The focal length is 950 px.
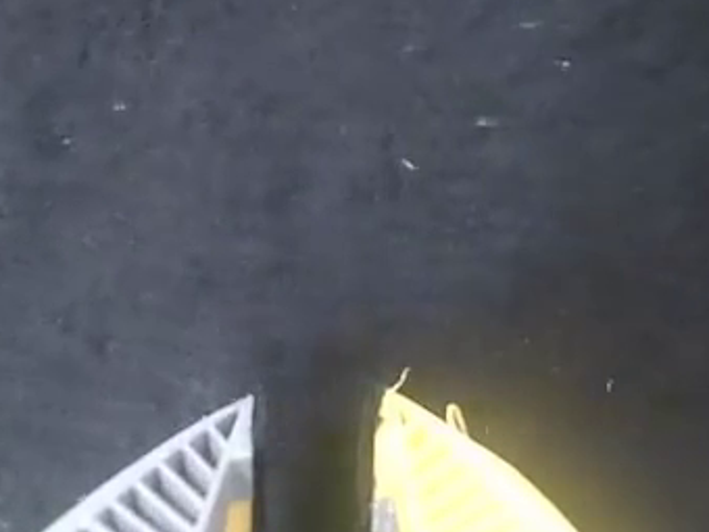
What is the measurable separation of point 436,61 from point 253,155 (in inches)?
1.14

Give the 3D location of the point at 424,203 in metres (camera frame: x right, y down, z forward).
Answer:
(0.010, -0.009, 0.133)

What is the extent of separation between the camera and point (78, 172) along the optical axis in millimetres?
135

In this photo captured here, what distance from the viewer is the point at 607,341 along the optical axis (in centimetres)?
13.0

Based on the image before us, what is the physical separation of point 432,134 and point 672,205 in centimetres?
3.5

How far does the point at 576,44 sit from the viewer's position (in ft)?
0.436

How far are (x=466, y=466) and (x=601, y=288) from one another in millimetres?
38

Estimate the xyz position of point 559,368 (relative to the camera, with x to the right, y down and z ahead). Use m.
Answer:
(0.028, 0.014, 0.130)

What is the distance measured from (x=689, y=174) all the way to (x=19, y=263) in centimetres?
9.4

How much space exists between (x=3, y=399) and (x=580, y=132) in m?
0.089

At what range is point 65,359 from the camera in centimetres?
13.3

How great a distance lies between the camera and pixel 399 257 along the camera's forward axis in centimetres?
13.2

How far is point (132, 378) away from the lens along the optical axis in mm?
133

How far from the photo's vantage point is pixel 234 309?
0.133 m

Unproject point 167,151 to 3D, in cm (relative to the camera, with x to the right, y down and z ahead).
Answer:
(-2.6, -1.6, 13.5)

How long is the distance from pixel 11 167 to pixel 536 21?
0.252 ft

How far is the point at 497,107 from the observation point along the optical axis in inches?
5.23

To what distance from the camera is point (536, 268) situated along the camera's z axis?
0.431ft
